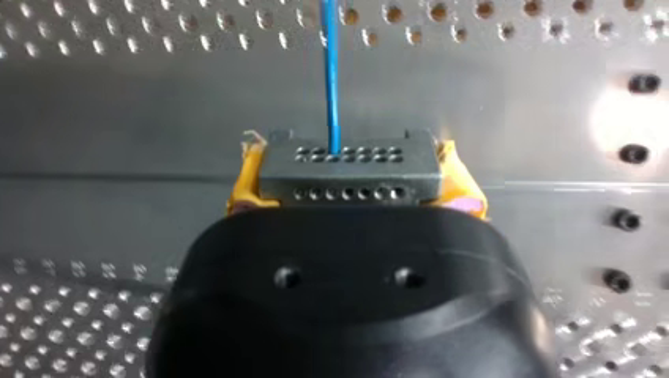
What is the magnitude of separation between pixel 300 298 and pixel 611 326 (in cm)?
21.5

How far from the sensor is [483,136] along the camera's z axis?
219mm

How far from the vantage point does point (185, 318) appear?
7.1 cm

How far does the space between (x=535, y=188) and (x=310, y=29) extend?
12.9 centimetres

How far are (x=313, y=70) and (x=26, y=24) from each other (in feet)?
0.515

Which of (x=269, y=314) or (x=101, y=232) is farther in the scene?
(x=101, y=232)

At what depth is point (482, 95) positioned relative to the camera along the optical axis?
21.6cm

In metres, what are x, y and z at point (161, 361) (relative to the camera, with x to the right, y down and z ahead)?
(-0.026, 0.025, 0.072)

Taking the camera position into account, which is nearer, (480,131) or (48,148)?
(480,131)

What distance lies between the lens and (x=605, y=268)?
0.727 ft

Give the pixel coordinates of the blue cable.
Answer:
[332,71]

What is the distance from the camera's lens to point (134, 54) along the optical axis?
0.242 m

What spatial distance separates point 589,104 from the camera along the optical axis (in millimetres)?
208

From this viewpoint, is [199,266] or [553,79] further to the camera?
[553,79]

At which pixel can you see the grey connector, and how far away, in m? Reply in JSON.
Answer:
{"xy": [347, 169], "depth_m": 0.113}

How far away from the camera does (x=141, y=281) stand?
269 millimetres

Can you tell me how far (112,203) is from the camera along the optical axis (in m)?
0.262

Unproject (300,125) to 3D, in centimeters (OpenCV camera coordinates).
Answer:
(-1.6, -3.4, 23.4)
